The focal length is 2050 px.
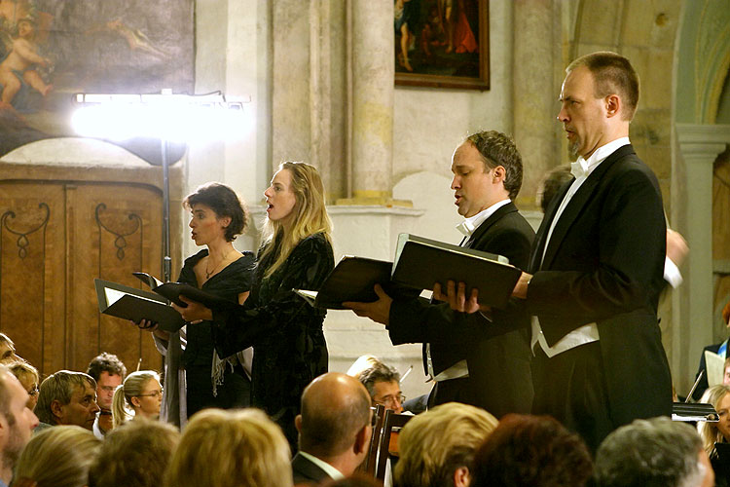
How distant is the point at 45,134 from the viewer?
51.9 ft

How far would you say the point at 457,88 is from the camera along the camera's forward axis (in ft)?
55.9

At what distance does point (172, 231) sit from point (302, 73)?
1.67 m

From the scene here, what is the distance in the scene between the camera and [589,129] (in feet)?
17.8

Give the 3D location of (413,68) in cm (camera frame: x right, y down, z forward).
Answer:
(40, -144, 1686)

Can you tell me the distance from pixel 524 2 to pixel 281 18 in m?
2.22

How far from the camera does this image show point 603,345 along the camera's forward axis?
16.9 feet

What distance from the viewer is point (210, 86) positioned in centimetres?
1628

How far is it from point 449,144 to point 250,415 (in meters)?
13.4

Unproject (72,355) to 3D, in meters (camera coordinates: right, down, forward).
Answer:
(-2.29, 0.88, 16.04)

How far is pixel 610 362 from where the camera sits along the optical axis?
16.8 feet

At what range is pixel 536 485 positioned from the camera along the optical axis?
363 cm

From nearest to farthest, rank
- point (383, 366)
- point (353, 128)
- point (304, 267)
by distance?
point (304, 267), point (383, 366), point (353, 128)

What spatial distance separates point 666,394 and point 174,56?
11.5m

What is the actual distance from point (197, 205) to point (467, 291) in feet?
11.4

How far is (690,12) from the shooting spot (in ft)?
58.3

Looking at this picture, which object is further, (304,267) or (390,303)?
(304,267)

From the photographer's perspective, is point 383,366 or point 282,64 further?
point 282,64

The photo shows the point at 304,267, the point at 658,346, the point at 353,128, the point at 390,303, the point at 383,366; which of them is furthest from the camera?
the point at 353,128

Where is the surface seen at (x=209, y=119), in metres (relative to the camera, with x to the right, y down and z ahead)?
(-1.21, -0.97, 16.01)

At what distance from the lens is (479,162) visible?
6626mm

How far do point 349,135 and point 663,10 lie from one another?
11.5 ft

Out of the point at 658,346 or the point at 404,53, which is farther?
the point at 404,53
